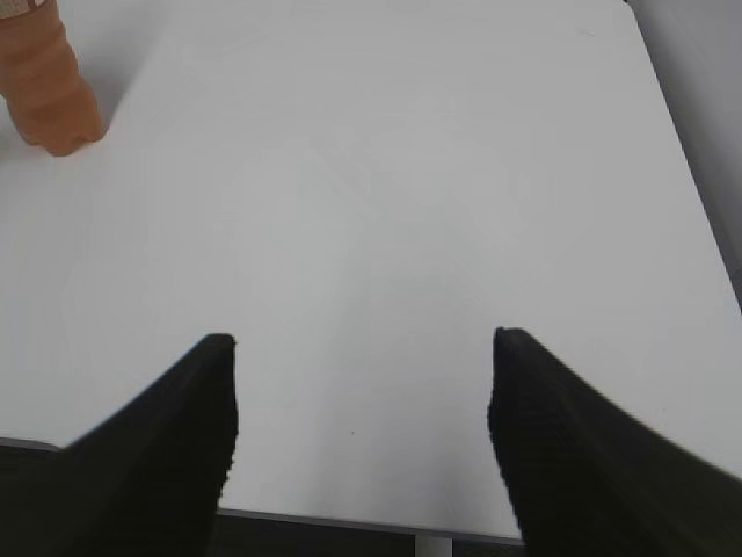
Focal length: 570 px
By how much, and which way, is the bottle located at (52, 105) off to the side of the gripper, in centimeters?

Left 22.0 centimeters.

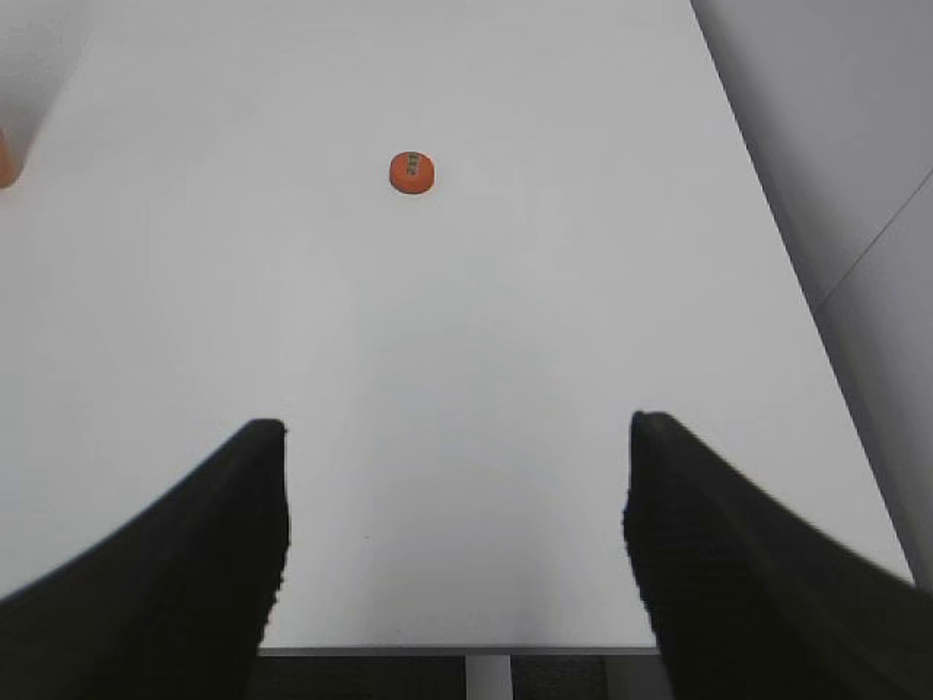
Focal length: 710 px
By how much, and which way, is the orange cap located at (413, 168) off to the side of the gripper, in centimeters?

Left 2.5 centimeters.

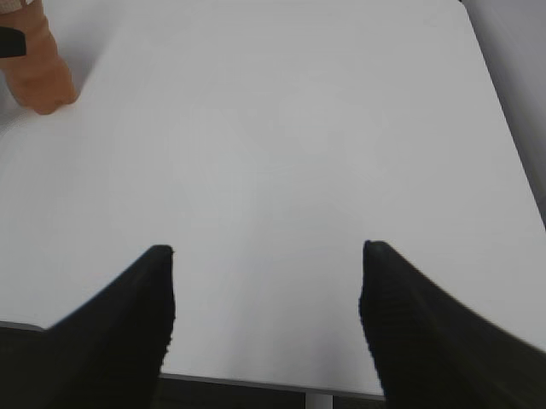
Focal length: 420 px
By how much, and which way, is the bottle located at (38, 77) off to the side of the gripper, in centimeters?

Left 22.0 centimeters.

